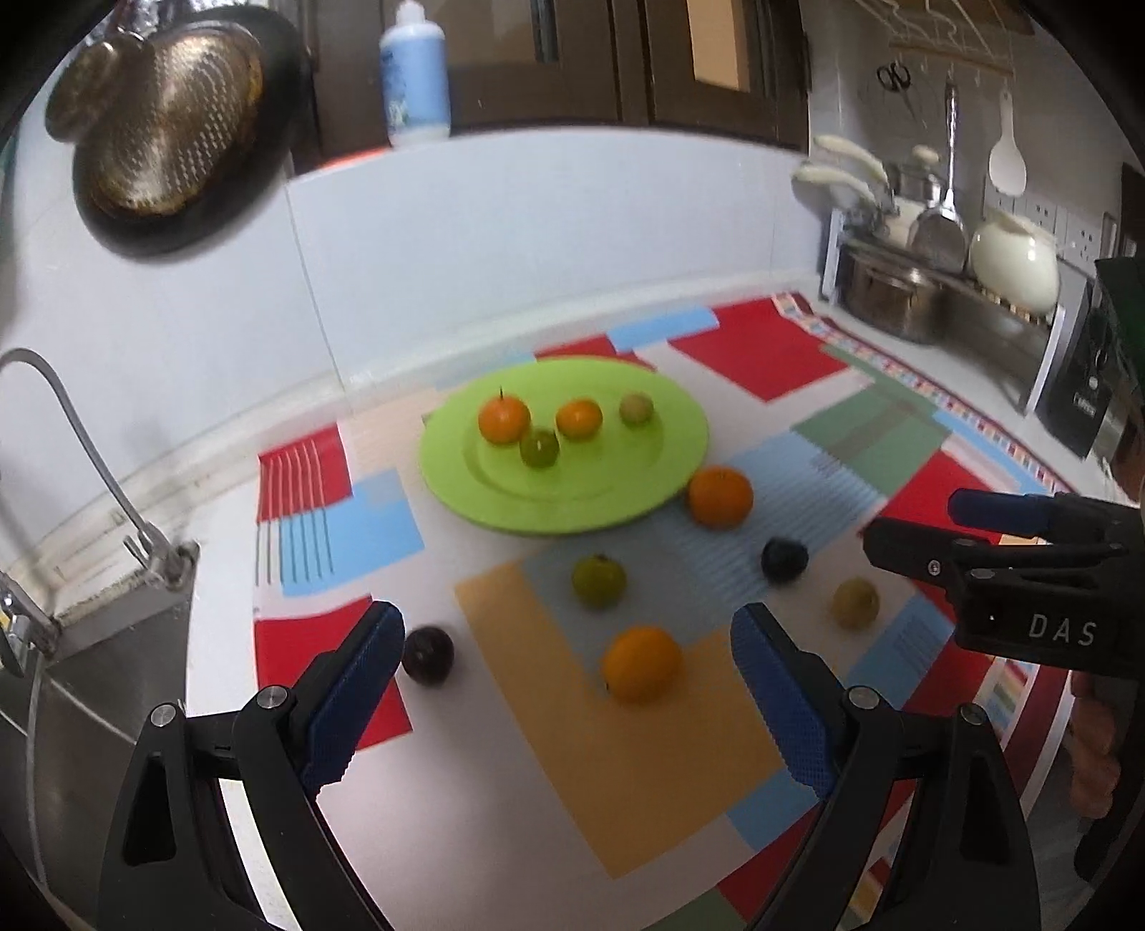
Which is the shorter object by length in real life, the small orange fruit at (x=721, y=495) or the green fruit at (x=598, y=576)?
the green fruit
in this photo, which way does the small orange fruit at (x=721, y=495) have to slide to end up at the dark round fruit at (x=427, y=657): right or left?
left
If a person carried the green plate at (x=606, y=480) to the dark round fruit at (x=427, y=657), would they be moving it farther from the camera or closer to the camera?
closer
